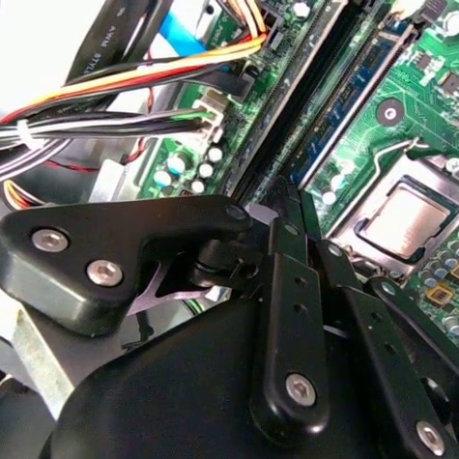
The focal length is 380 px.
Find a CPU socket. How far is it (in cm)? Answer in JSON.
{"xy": [407, 217], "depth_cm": 18.1}
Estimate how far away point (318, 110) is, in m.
0.162
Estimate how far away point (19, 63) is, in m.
0.175
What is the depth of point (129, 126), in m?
0.124
